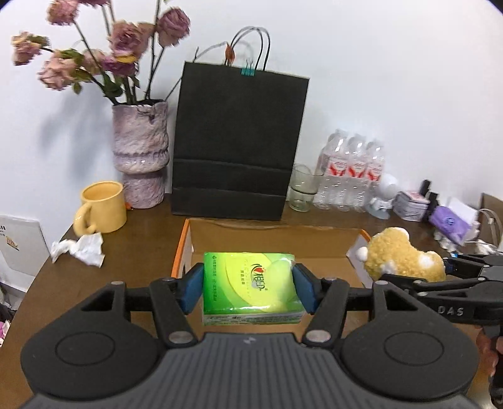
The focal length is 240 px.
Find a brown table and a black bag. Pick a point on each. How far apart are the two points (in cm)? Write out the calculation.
Brown table: pixel (126, 261), depth ≈ 36.3 cm
Black bag: pixel (239, 142), depth ≈ 46.4 cm
Difference across the image ≈ 29.9 cm
Depth difference = 46.4 − 36.3 = 10.1 cm
Straight-line distance = √(difference across the image² + depth difference²) = √(29.9² + 10.1²) = 31.6 cm
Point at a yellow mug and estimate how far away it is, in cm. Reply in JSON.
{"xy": [101, 208], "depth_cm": 38.5}
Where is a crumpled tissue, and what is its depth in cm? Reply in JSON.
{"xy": [80, 249], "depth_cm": 33.8}
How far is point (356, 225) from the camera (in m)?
0.594
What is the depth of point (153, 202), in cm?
52.3
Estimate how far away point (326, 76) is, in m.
0.507
